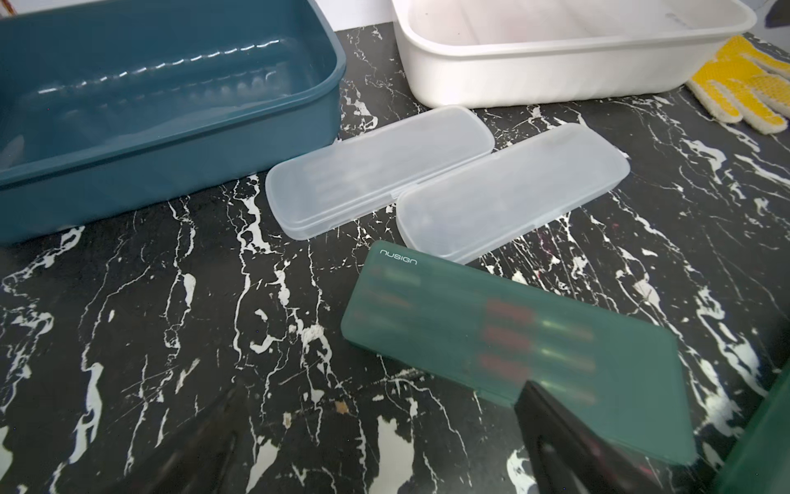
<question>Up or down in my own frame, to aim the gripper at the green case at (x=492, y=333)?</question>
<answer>down</answer>
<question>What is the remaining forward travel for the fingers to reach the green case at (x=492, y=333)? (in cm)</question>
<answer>6.7</answer>
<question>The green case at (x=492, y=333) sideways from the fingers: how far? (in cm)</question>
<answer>6.6 to the right</answer>
